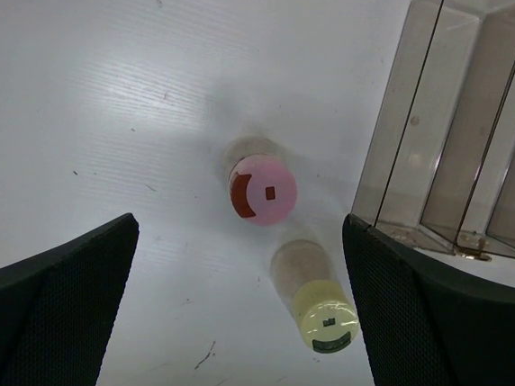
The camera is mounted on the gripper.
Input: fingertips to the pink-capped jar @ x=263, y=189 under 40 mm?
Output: Nope.
